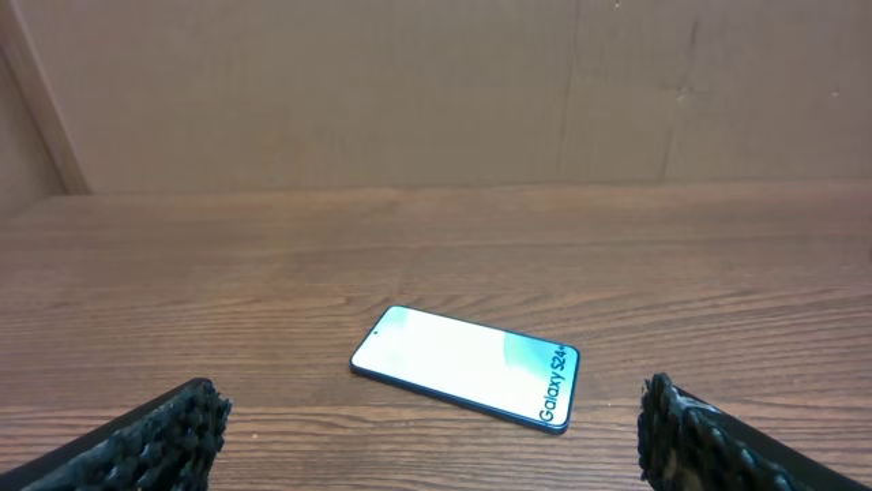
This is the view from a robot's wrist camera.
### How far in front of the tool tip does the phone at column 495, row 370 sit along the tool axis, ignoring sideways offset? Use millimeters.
Roughly 172 mm

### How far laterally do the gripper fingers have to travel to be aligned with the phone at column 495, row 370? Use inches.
1.6 in to the right

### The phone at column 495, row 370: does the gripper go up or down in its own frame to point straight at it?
Down

